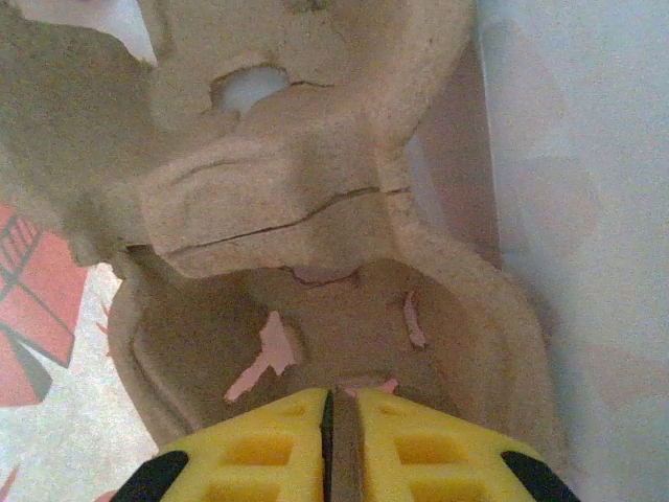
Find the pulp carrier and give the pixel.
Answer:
(282, 209)

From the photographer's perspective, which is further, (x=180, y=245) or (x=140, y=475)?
(x=180, y=245)

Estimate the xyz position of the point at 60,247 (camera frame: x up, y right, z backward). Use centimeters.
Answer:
(0.3, -9.3, -13.7)

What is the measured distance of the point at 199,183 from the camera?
0.252 feet

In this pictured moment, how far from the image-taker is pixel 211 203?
0.08 meters

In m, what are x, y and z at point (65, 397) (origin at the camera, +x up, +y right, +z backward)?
(-0.057, -0.108, -0.161)

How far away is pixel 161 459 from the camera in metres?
0.06

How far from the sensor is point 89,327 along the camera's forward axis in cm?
15.0

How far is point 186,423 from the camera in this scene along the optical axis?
0.11 meters

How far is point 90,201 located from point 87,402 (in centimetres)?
11.5

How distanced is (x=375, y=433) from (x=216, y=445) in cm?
2.6

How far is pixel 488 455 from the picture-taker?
61 mm

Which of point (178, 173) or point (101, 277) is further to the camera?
point (101, 277)

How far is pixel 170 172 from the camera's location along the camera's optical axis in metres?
0.08

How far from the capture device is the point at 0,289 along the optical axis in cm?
14.0

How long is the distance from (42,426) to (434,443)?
171 mm

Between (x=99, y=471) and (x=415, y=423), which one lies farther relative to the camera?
(x=99, y=471)
